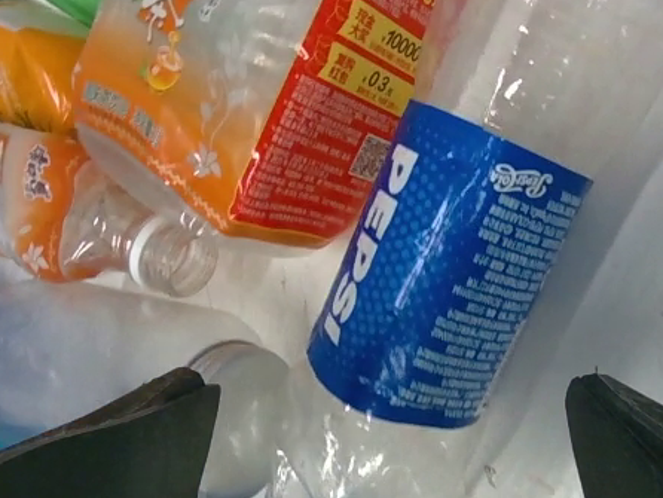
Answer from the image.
Need depth of the label seen at (470, 208) from the camera. Round it.
=> around 6 inches
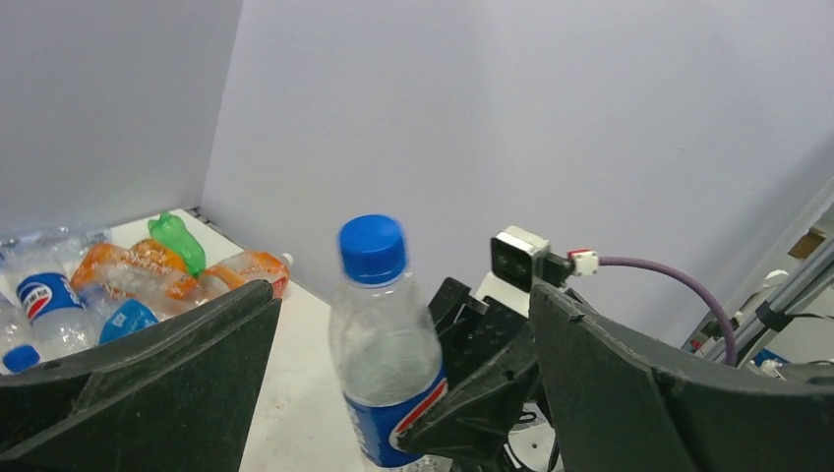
Need depth of the blue-capped bottle seen at (387, 354) from the camera. Round it.
=> around 8 inches
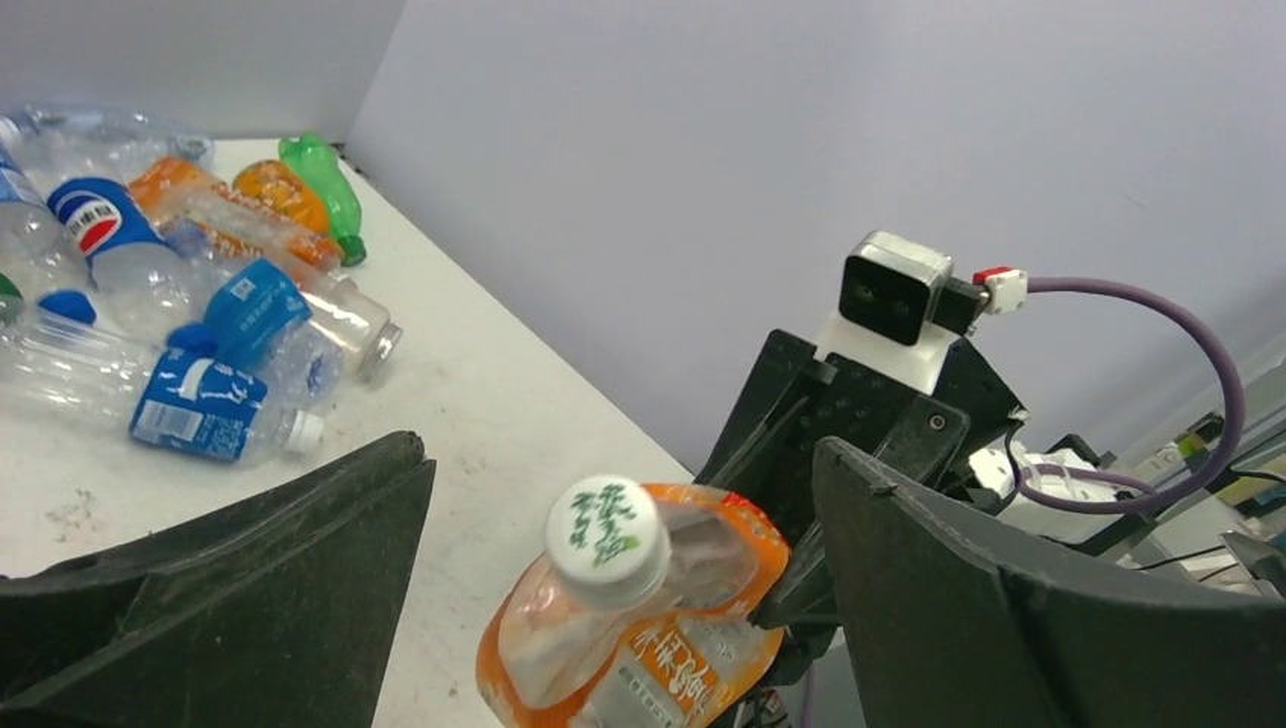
Need depth of the cap seen at (604, 530) from the camera. Round it.
=> around 6 inches
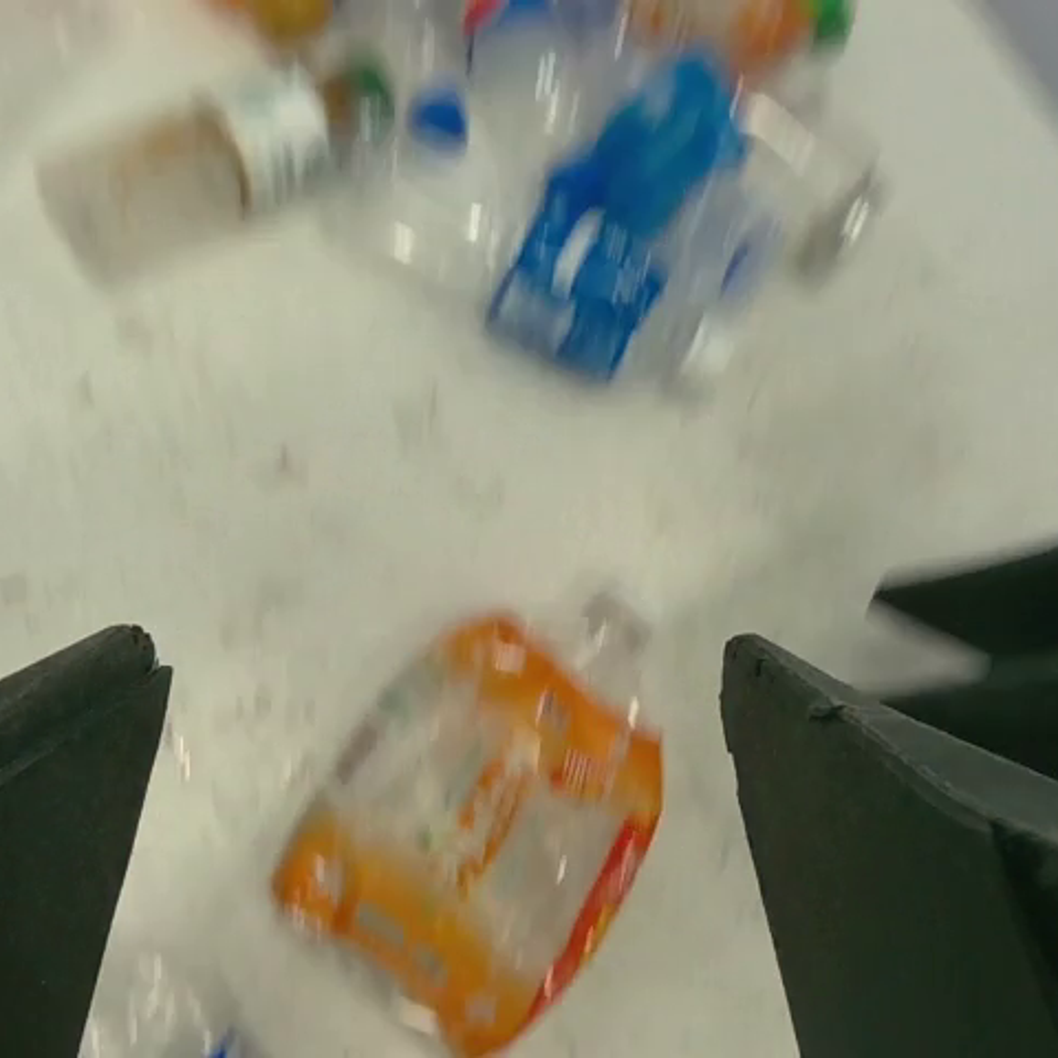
Need depth of the label seen at (270, 111) from the camera. Round it.
=> around 17 inches
